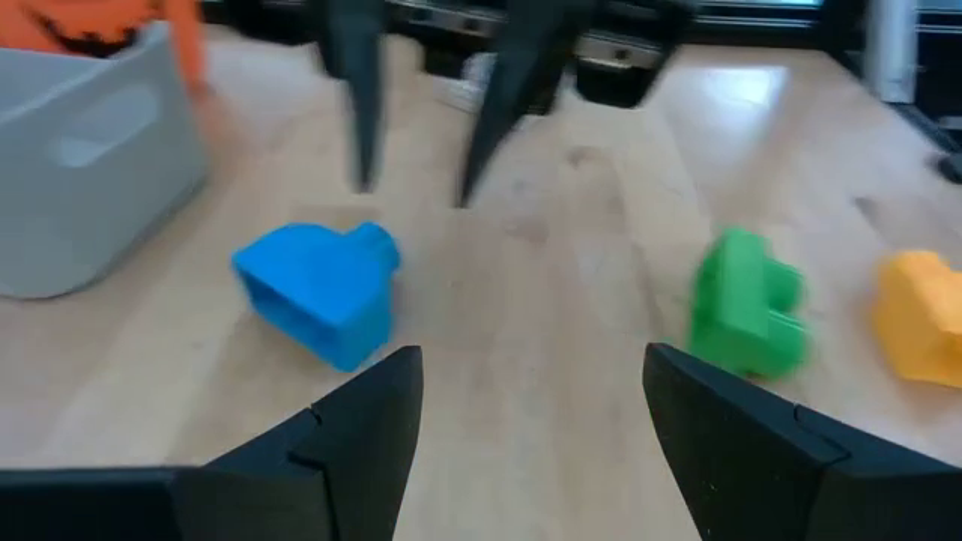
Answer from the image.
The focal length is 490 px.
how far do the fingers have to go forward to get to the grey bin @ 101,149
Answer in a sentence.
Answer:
To be level with the grey bin @ 101,149, the gripper must still advance 12.4 centimetres.
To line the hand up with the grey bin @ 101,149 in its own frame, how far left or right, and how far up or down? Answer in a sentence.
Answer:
The alignment correction needed for the grey bin @ 101,149 in the end effector's frame is 18.2 centimetres to the left and 3.5 centimetres up.
